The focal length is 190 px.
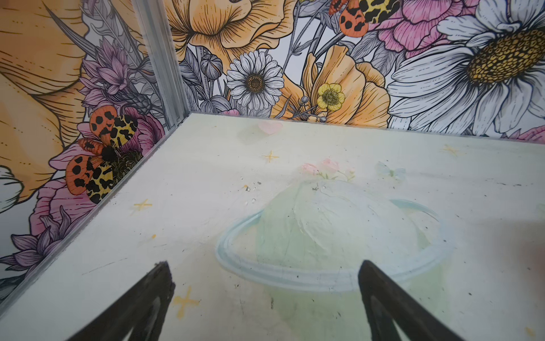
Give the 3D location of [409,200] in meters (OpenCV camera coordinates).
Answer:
(0.199, 0.046, 0.266)

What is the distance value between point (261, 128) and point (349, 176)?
0.196 metres

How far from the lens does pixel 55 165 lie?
251mm

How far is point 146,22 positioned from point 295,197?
0.411 m

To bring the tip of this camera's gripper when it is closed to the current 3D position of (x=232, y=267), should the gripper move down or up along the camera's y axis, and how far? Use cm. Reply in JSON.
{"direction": "down", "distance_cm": 4.9}

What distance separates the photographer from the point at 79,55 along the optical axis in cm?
26.5

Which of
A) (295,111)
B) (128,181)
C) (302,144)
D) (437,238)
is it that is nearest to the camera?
(437,238)

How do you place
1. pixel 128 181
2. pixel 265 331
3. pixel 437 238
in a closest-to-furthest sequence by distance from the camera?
1. pixel 265 331
2. pixel 437 238
3. pixel 128 181

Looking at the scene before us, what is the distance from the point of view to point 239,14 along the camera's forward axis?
362 mm

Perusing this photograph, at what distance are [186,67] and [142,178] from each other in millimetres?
268

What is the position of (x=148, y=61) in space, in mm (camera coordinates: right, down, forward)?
(-243, -199, 392)

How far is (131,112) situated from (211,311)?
0.359 m

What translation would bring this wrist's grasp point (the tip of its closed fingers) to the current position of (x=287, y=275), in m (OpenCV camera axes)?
(0.022, 0.053, 0.099)

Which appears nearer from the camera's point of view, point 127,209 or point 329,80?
point 127,209

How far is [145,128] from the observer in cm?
40.6

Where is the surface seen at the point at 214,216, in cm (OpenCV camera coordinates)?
(-6.7, 6.2, 24.5)

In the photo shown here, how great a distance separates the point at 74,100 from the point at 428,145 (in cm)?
58.1

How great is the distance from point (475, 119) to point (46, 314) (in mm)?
704

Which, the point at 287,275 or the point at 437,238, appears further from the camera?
the point at 437,238

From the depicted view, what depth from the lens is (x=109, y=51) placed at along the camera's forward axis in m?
0.307

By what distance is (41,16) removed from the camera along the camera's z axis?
221mm

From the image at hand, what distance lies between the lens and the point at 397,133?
1.259ft

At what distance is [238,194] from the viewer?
0.274 m

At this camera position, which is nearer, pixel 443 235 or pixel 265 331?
pixel 265 331

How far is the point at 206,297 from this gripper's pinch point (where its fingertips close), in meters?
0.121

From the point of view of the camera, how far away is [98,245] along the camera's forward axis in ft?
0.707

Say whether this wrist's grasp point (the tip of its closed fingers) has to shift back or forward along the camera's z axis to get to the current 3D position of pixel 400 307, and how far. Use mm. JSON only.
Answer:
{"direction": "back", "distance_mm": 26}
